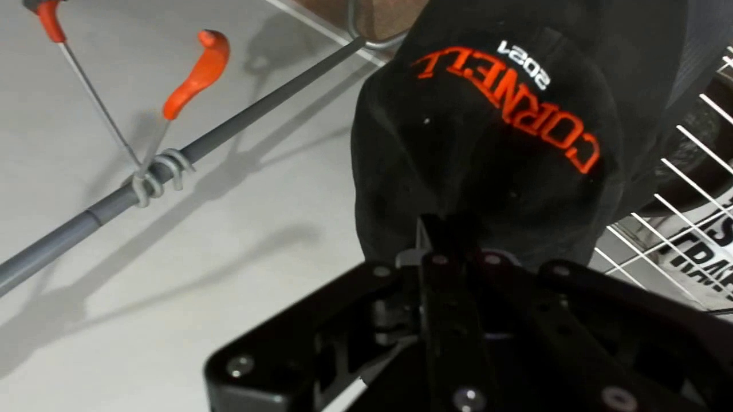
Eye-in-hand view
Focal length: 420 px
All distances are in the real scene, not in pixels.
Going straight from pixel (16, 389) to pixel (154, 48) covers 32.4 inches.
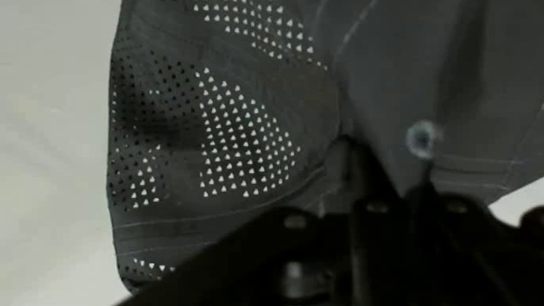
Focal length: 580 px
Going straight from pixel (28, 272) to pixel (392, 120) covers 23.1 inches.
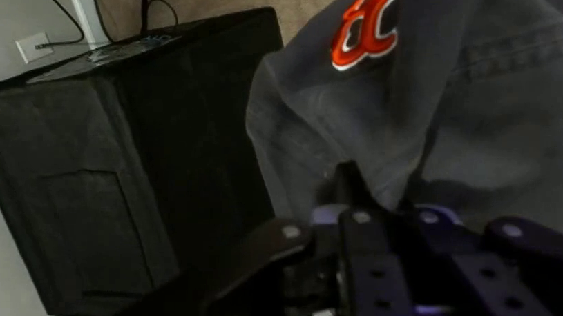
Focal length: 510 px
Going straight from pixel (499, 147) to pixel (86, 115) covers 37.7 inches.
